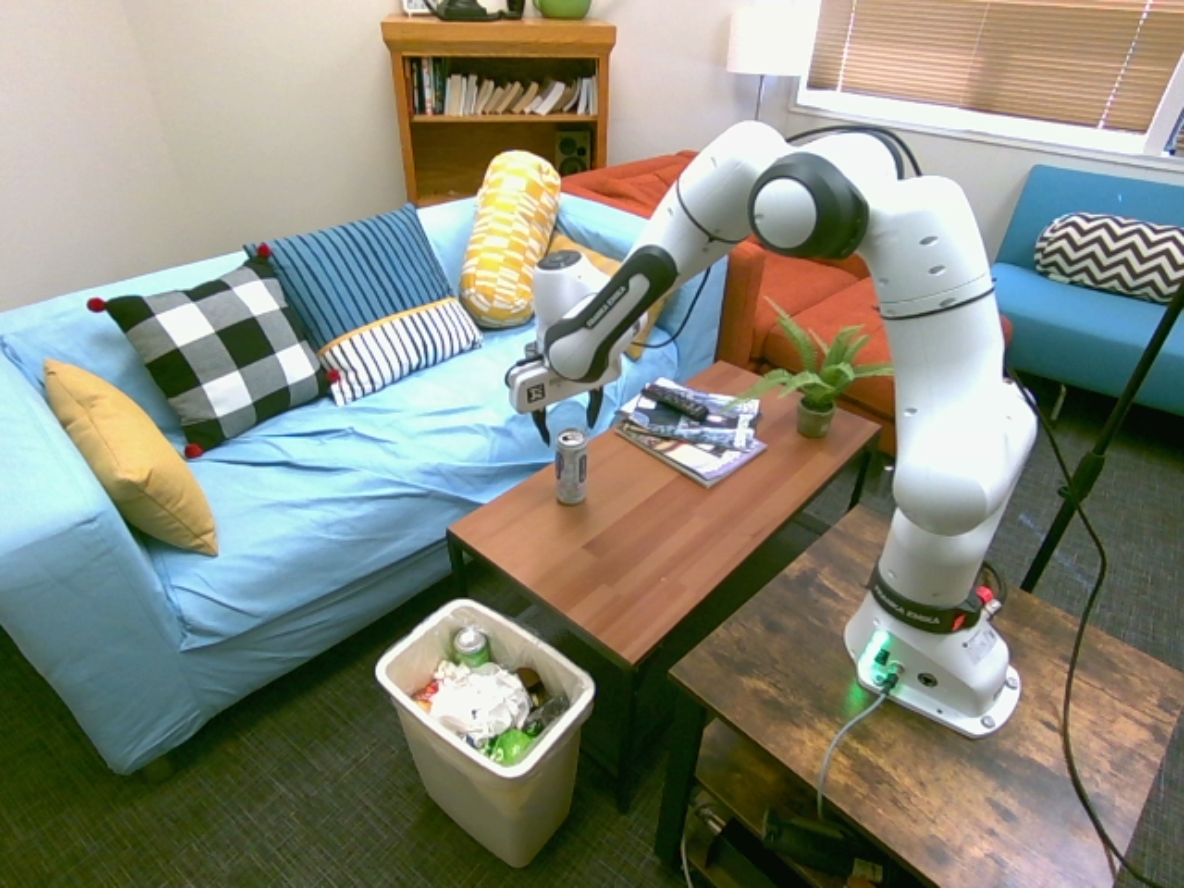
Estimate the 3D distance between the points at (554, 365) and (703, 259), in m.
0.260
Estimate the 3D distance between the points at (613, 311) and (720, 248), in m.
0.155
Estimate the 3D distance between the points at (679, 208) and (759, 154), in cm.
11.4
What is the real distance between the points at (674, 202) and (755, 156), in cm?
11.7
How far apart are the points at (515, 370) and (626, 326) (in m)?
0.270
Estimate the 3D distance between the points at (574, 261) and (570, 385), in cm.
23.1
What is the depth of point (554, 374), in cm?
118.6
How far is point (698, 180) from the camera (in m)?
0.840
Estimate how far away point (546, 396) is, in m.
1.207
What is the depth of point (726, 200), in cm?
82.6
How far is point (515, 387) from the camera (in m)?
1.172
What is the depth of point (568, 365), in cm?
101.2
